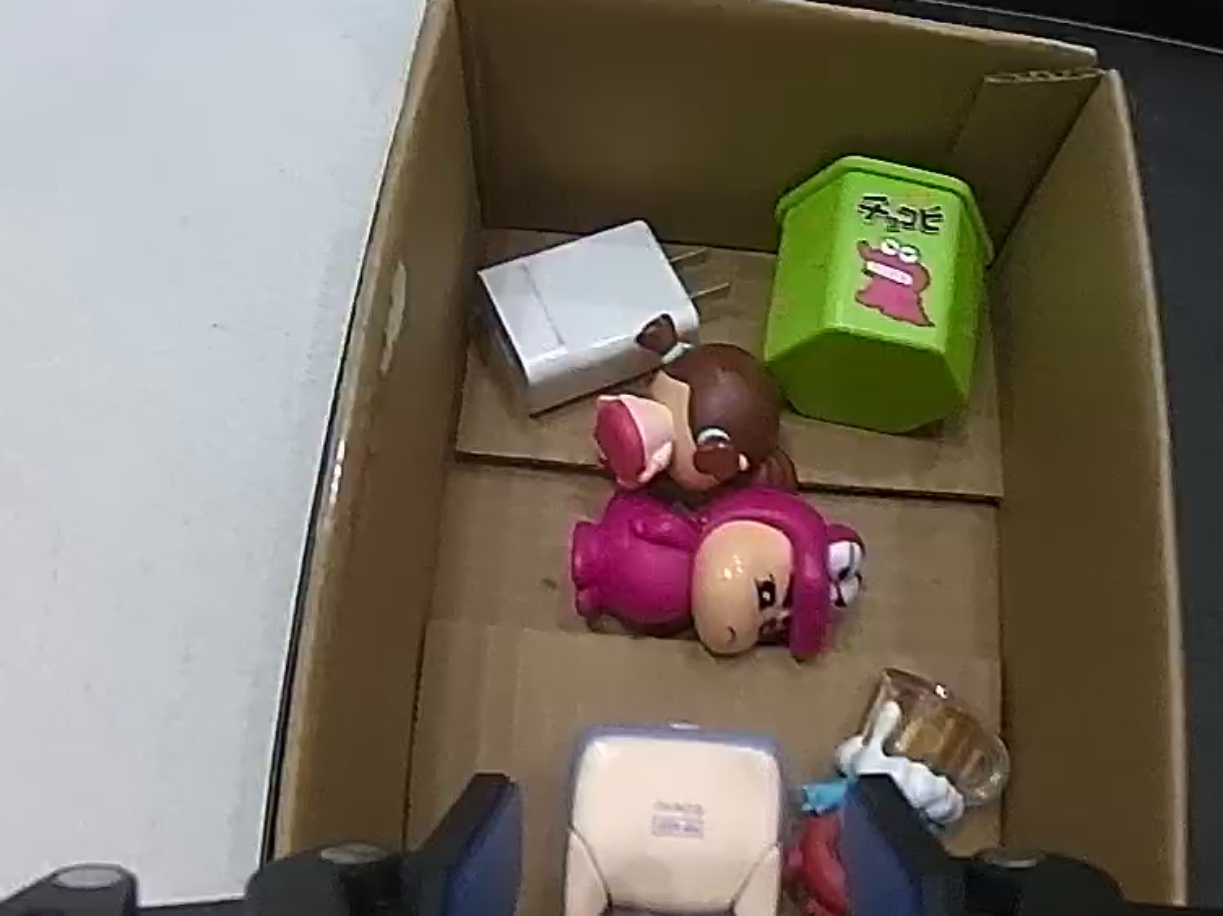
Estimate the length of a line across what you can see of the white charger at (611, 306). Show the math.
True span: about 4.9 cm
Edges: (494, 346), (683, 282)
Span in the image = sqrt((683 - 494)^2 + (346 - 282)^2) = 200 px
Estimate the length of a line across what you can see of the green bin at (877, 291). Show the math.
True span: about 6.6 cm
Edges: (864, 428), (892, 164)
Span in the image = sqrt((892 - 864)^2 + (428 - 164)^2) = 265 px
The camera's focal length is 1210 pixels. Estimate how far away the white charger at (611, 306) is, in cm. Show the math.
Distance from the camera = focal length * true span / span in the image = 1210 * 4.9 / 200 = 29.6 cm
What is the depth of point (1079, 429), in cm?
25.3
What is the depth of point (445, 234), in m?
0.27
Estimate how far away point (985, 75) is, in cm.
25.4
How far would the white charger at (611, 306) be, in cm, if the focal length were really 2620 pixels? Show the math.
Distance from the camera = focal length * true span / span in the image = 2620 * 4.9 / 200 = 64.2 cm
